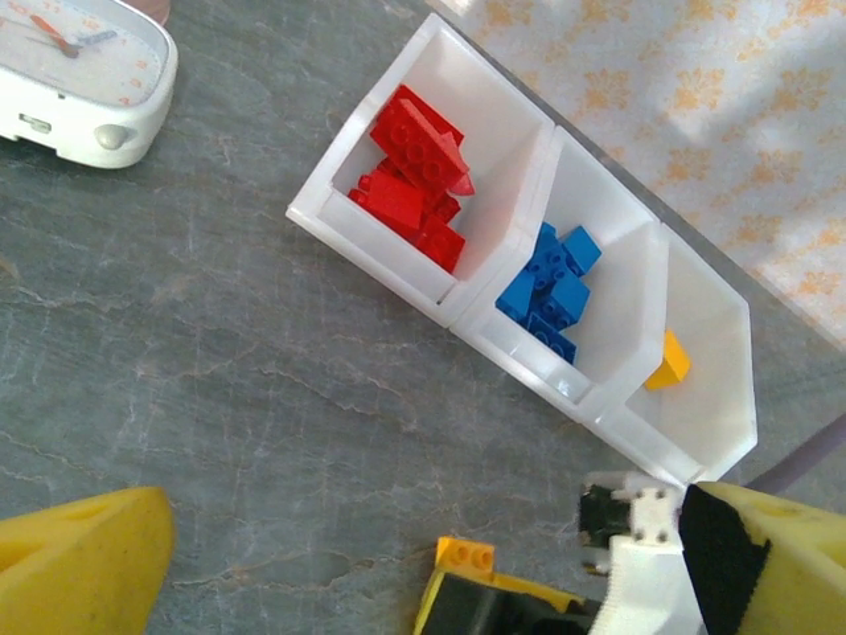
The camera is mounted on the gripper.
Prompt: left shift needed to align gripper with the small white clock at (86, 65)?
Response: yep

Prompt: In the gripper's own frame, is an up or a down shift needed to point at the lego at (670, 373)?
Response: down

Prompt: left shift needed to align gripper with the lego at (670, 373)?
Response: nope

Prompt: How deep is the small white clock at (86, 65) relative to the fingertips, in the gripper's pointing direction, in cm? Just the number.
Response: 21.2

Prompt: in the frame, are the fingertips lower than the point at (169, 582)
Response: nope

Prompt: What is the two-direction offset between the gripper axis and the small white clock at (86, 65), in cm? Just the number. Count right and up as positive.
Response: [-16.8, 7.4]

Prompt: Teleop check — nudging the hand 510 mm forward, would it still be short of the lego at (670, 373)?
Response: nope

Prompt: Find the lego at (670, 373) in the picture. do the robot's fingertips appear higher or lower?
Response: lower

